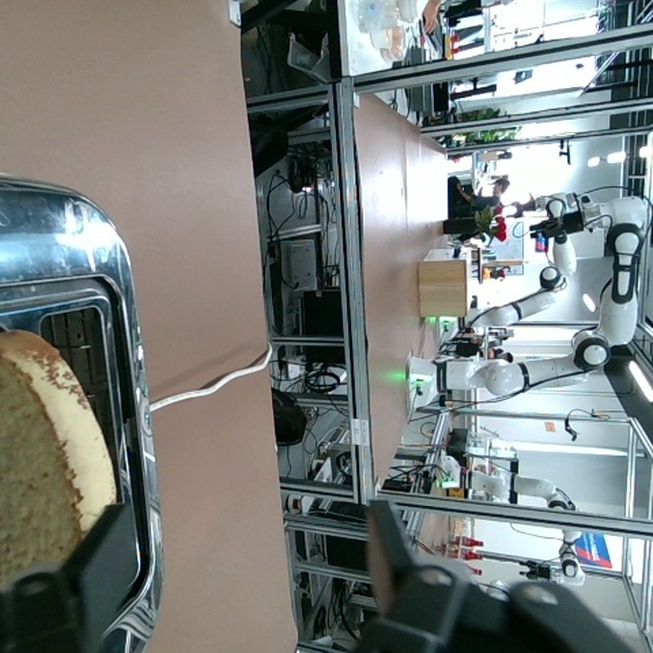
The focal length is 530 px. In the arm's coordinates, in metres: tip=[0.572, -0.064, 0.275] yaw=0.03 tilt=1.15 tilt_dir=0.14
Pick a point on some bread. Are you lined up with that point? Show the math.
Bread: at (21, 465)
Spot straight below the gripper: (97, 495)
Gap right in the image ≈ -0.016 m
Gap up in the image ≈ 0.013 m
Image right, in the arm's axes = (cos(yaw), sin(yaw)) = (cos(0.03), sin(0.03)) = (1.000, 0.030)
Image up, in the arm's axes = (-sin(yaw), cos(yaw)) = (-0.030, 1.000)
Move = gap right * image right + gap up * image up = -0.016 * (1.000, 0.030) + 0.013 * (-0.030, 1.000) = (-0.016, 0.013) m
New position = tip + move = (0.572, -0.064) + (-0.016, 0.013) = (0.556, -0.051) m
Length of the move = sqrt((-0.016)^2 + 0.013^2) = 0.021 m
Lined up (within 0.02 m)? 0.021 >= 0.02, so no
